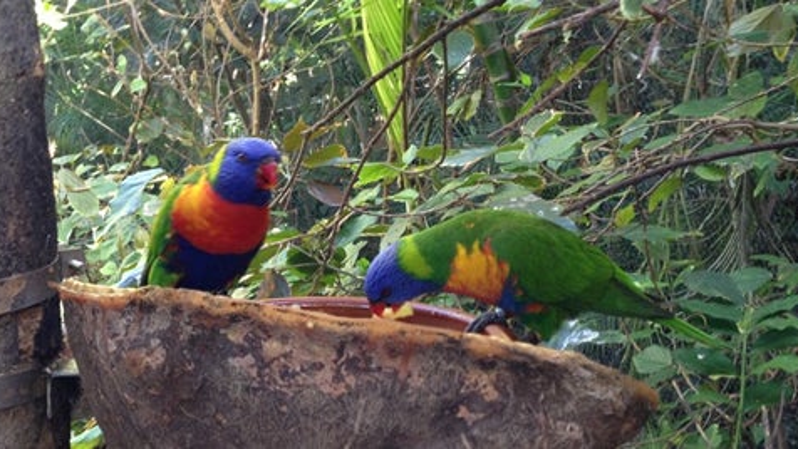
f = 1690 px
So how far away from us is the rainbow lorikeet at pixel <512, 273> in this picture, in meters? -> Approximately 1.205m.
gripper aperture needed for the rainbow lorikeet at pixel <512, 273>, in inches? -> 2.8in wide.
